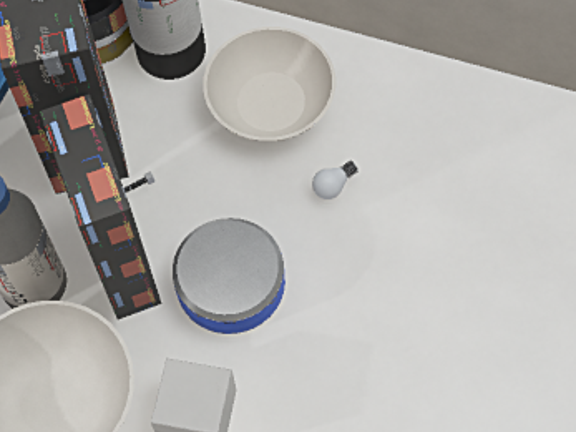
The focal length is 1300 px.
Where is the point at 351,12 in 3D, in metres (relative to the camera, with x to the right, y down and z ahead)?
(0.079, -0.255, 1.620)

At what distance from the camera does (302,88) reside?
1080 mm

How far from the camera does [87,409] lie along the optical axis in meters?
0.969

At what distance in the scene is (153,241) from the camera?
1.030m

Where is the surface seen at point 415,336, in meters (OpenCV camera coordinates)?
(0.097, 0.091, 0.989)

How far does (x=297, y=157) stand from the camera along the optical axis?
1.058 metres

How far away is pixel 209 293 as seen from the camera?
3.189 ft

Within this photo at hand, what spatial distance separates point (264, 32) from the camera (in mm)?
1072

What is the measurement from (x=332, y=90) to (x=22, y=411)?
0.348 m

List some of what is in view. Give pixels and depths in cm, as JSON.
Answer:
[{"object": "can", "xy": [229, 274], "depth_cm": 97.8}, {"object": "bowl", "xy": [43, 387], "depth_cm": 97.7}]

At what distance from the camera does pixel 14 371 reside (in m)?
0.979

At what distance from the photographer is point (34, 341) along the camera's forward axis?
0.981 m
